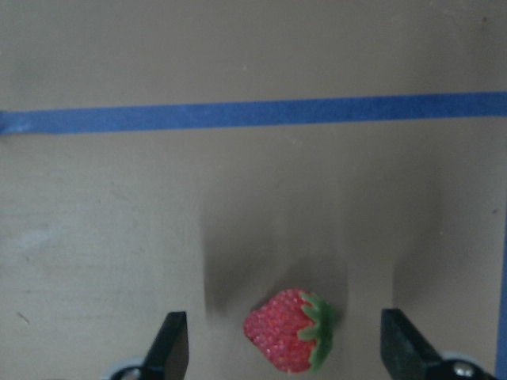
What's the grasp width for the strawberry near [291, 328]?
Approx. 1.2 in.

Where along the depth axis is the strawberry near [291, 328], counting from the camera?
Approx. 5.5 in.

